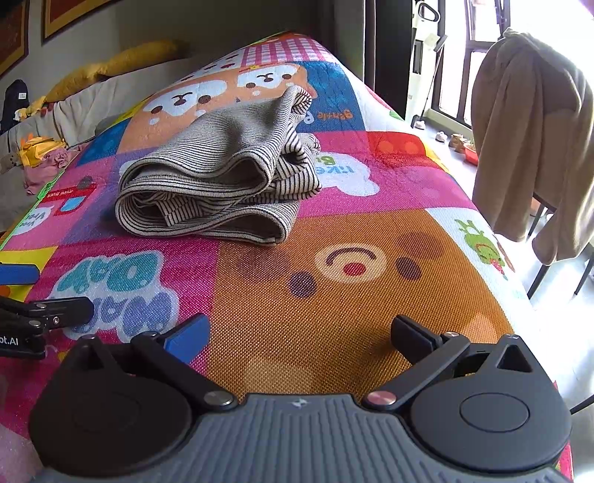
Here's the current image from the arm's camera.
Which one is closer to the lens, the beige-and-black striped garment located at (222, 178) or the yellow pillow located at (110, 62), in this image?
beige-and-black striped garment
Is the colourful cartoon play mat located at (334, 304) nearer to the point the photo was taken from than the spot at (271, 123)? Reply YES or NO.
YES
The yellow pillow located at (110, 62) is how far from the beige-and-black striped garment located at (222, 178), in cm? Roughly is fine. Digits only.
130
Less than 200 cm from the camera: is that where the spot at (150, 36) is? Reply YES or NO.
YES
Of the spot at (81, 129) and the spot at (154, 128), which lies nearer to the camera?
spot at (154, 128)
Give me the depth of the spot at (105, 58). Answer in cm. Roughly is fine. Digits only.
94
Distance of the spot at (456, 366) from camera < 3.3 cm? Reply YES or NO.
NO
